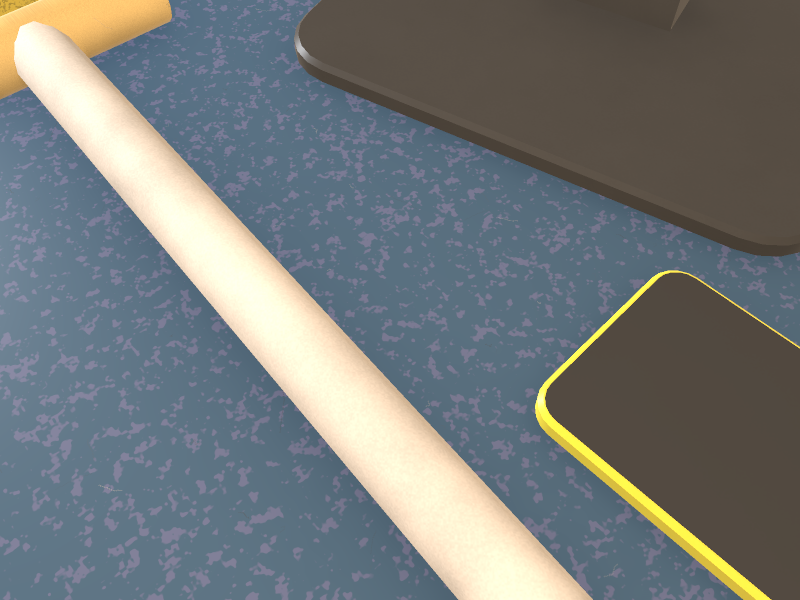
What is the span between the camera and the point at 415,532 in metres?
0.196

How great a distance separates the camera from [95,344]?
0.250 metres

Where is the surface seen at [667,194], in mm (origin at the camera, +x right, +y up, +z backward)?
(93, 37, -272)

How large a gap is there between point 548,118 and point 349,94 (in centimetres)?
8.1

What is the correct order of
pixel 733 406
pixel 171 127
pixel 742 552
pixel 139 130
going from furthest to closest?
pixel 171 127 > pixel 139 130 > pixel 733 406 > pixel 742 552

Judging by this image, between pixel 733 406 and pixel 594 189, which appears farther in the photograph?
pixel 594 189

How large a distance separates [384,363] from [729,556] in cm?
11.0

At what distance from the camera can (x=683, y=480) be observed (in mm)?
215

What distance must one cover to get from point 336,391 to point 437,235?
0.276 feet

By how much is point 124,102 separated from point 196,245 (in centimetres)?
7.6

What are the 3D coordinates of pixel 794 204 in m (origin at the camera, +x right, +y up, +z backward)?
(0.136, 0.033, -0.269)

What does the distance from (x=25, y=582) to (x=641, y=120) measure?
252mm

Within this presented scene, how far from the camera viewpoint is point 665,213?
0.894 ft

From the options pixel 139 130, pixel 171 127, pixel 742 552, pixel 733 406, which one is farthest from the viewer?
pixel 171 127

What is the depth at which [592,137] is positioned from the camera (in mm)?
287

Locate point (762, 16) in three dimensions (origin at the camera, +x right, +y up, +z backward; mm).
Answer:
(152, 119, -327)

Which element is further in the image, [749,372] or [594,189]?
[594,189]

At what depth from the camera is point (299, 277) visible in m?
0.264

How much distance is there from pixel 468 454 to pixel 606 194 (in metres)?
0.112

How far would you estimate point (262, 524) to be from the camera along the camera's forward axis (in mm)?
217

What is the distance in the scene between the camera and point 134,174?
259 mm

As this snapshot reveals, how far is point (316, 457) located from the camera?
0.228 metres
